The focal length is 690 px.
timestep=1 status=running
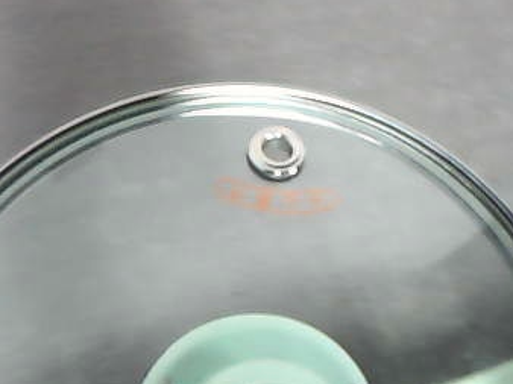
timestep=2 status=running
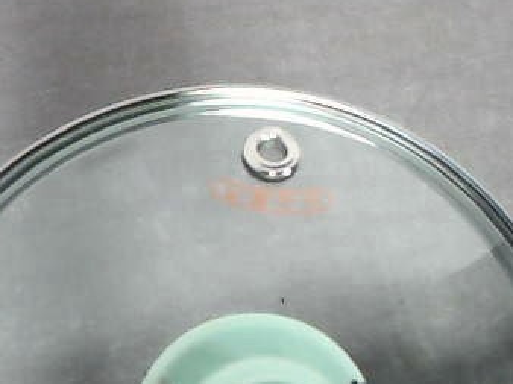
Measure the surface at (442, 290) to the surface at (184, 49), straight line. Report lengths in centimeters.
approximately 22.9 cm
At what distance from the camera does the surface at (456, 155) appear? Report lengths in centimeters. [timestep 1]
approximately 46.5 cm
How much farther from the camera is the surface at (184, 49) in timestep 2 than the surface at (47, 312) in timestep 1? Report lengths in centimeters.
7.3 cm
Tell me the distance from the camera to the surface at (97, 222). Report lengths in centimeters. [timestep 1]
approximately 41.1 cm
